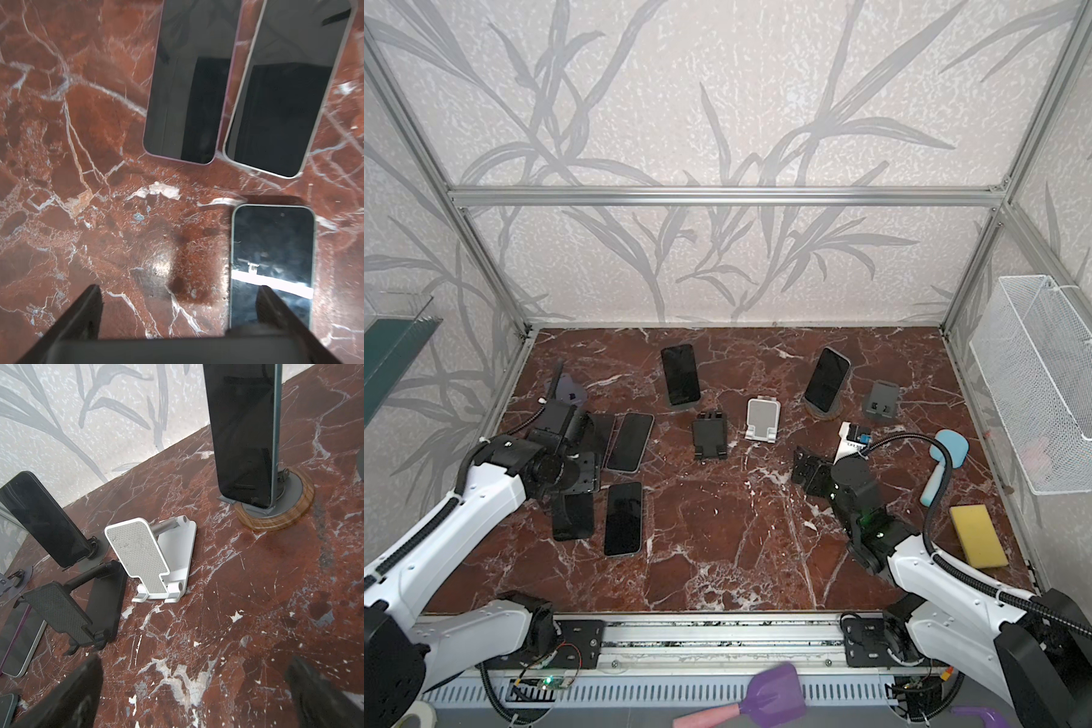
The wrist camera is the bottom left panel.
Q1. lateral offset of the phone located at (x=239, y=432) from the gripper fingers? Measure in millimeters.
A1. 45 mm to the right, roughly.

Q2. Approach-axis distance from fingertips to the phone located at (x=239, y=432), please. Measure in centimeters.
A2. Roughly 14.4 cm ahead of the tips.

